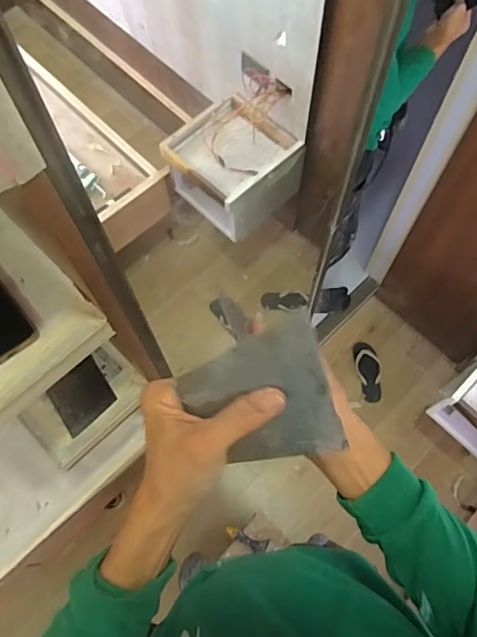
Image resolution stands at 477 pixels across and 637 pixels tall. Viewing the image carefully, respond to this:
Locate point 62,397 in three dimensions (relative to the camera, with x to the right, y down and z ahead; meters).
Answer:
(-0.311, 0.142, 0.854)

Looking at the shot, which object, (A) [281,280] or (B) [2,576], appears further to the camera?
(A) [281,280]

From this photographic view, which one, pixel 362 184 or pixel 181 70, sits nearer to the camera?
pixel 362 184

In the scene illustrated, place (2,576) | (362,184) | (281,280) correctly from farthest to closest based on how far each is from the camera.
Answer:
1. (281,280)
2. (362,184)
3. (2,576)

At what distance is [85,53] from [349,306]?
1841mm

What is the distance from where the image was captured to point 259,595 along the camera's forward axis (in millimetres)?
406

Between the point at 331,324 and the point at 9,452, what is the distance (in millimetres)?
1266

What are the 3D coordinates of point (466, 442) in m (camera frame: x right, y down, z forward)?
(0.744, 0.407, 1.508)

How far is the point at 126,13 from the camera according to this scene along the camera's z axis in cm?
204.3

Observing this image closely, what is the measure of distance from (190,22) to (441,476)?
186.9cm

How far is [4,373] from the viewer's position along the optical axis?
1.808 ft

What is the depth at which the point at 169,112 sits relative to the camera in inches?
91.27

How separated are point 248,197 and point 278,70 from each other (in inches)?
15.36

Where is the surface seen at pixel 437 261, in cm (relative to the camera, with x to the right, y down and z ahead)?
(67.7, -18.9, 163.3)

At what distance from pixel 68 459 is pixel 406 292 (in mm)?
1442

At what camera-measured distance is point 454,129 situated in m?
1.273

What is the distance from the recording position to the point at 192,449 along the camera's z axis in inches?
11.60

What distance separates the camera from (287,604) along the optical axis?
383 millimetres

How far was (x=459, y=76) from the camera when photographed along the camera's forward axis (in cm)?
117.1

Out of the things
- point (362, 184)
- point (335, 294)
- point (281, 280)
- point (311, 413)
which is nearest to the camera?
point (311, 413)

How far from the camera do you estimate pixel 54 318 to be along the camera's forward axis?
1.891 ft

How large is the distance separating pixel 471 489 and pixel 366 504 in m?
1.610

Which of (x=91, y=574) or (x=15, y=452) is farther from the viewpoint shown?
(x=15, y=452)
